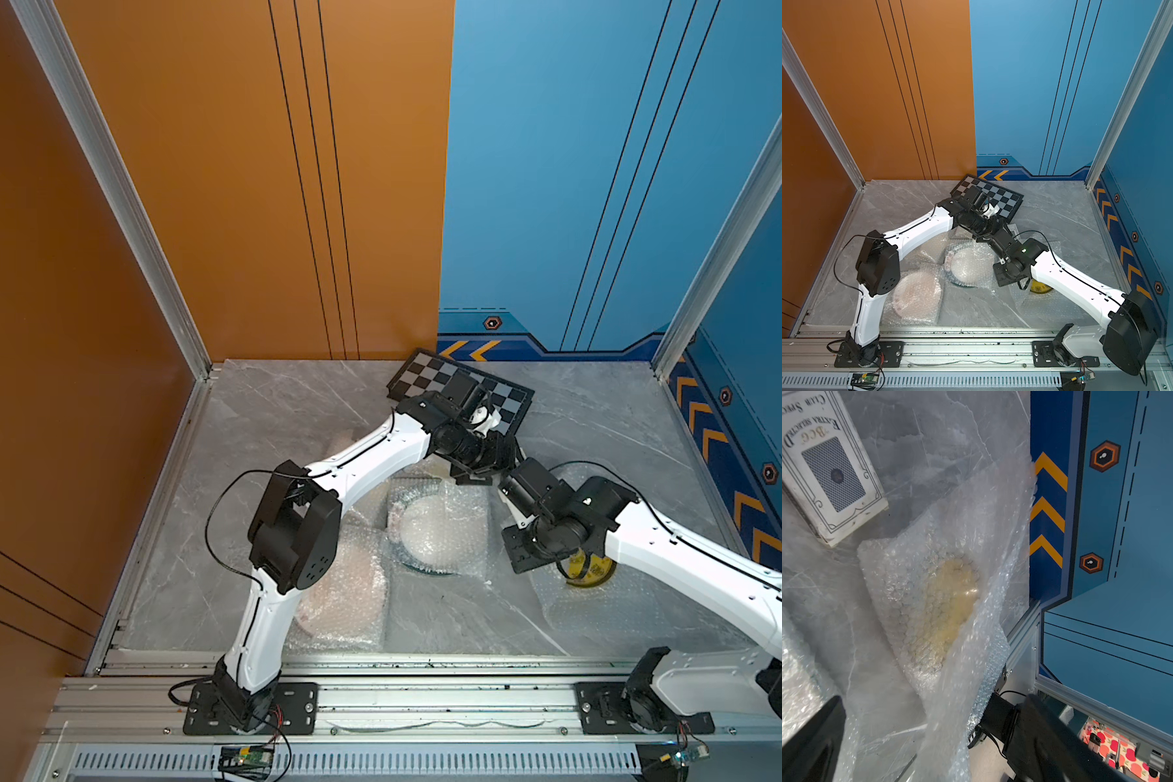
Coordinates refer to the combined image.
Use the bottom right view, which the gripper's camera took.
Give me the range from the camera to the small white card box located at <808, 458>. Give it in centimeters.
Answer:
about 12.4 cm
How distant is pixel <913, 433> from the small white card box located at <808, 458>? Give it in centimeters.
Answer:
about 11.5 cm
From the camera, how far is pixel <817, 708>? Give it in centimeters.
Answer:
about 14.5 cm
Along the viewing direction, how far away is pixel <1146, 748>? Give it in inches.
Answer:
about 31.3 in
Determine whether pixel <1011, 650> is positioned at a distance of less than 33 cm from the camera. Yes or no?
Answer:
no
